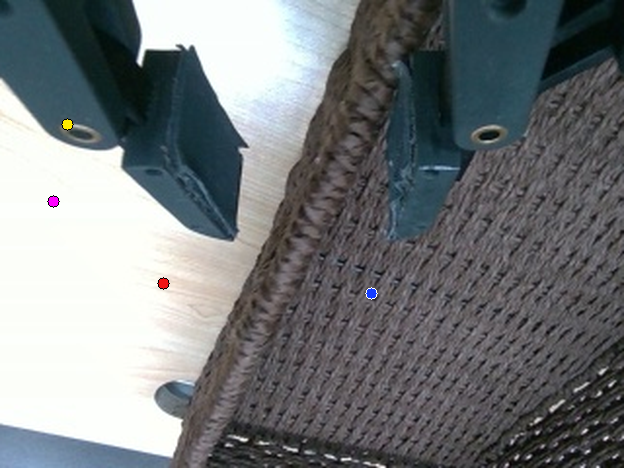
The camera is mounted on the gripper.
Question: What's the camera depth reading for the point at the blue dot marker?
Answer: Looks like 24.9 centimeters.

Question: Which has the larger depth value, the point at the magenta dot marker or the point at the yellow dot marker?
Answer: The point at the magenta dot marker lies farther out.

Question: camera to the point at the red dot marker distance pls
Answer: 26.7 centimeters or so.

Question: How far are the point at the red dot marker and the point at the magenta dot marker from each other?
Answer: My estimate is 7.3 centimeters.

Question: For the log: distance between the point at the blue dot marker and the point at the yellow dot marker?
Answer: About 20.2 centimeters.

